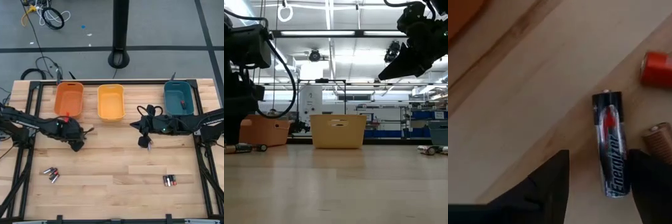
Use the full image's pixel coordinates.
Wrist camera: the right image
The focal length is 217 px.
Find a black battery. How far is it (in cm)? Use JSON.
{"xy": [611, 153], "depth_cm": 10.2}
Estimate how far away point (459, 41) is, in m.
0.121
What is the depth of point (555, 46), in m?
0.116
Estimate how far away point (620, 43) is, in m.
0.113
